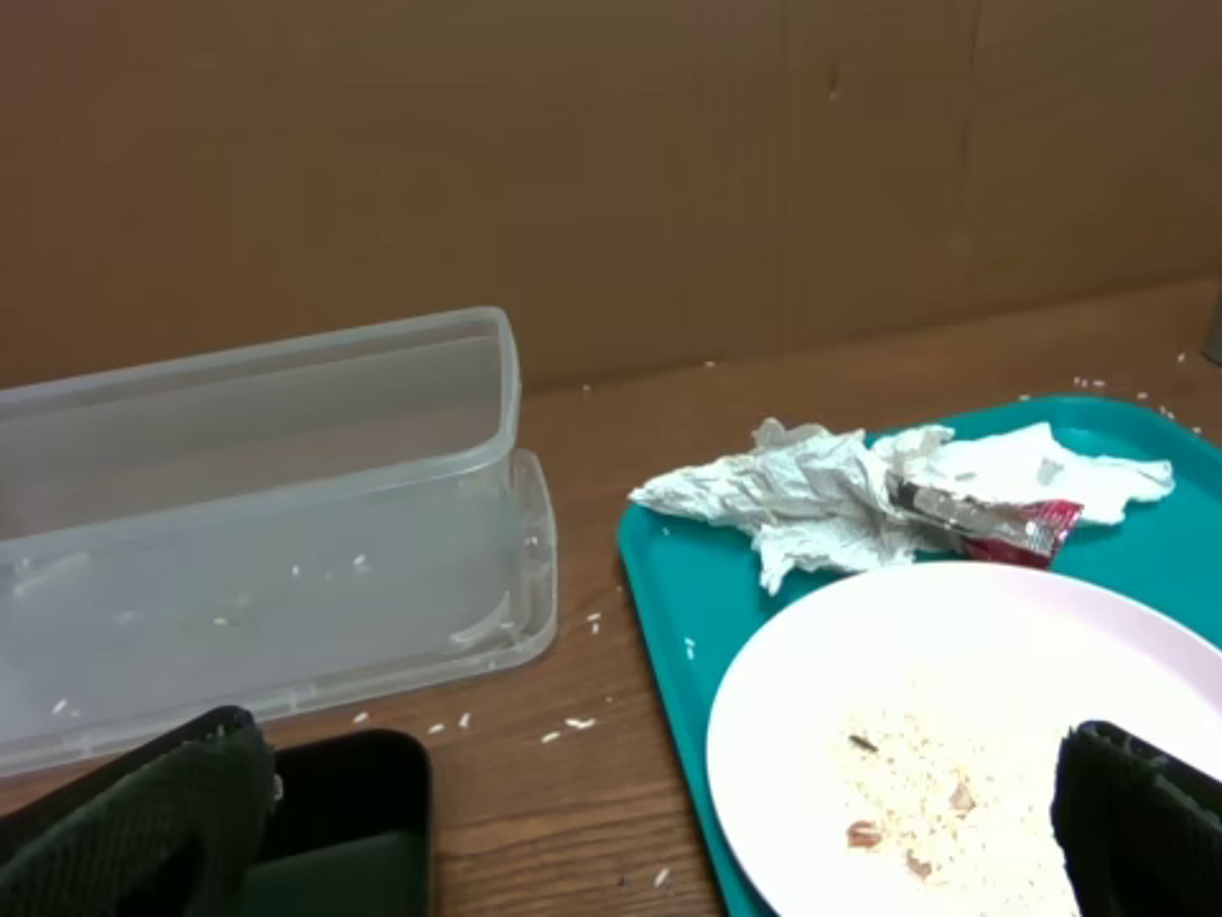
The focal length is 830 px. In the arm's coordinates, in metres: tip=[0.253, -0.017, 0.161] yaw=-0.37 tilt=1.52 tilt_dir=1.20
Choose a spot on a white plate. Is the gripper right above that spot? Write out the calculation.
White plate: at (999, 625)
Spot straight below the gripper: below the picture
Gap right in the picture ≈ 0.116 m
Gap up in the picture ≈ 0.187 m
Picture right, in the arm's axes = (cos(yaw), sin(yaw)) = (cos(-0.37), sin(-0.37)) = (0.932, -0.362)
Picture up, in the arm's axes = (-sin(yaw), cos(yaw)) = (0.362, 0.932)
Move = gap right × picture right + gap up × picture up = 0.116 × (0.932, -0.362) + 0.187 × (0.362, 0.932) = (0.176, 0.132) m
Goal = tip + move = (0.253, -0.017) + (0.176, 0.132) = (0.429, 0.115) m
Distance to move = √(0.176² + 0.132²) = 0.220 m
Lined up (within 0.02 m)? 0.220 ≥ 0.02, so no
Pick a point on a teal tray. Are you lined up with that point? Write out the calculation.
Teal tray: at (1174, 559)
Spot straight below the gripper: below the picture
Gap right in the picture ≈ 0.211 m
Gap up in the picture ≈ 0.232 m
Picture right, in the arm's axes = (cos(yaw), sin(yaw)) = (cos(-0.37), sin(-0.37)) = (0.932, -0.362)
Picture up, in the arm's axes = (-sin(yaw), cos(yaw)) = (0.362, 0.932)
Move = gap right × picture right + gap up × picture up = 0.211 × (0.932, -0.362) + 0.232 × (0.362, 0.932) = (0.281, 0.140) m
Goal = tip + move = (0.253, -0.017) + (0.281, 0.140) = (0.534, 0.123) m
Distance to move = √(0.281² + 0.140²) = 0.314 m
Lined up (within 0.02 m)? 0.314 ≥ 0.02, so no
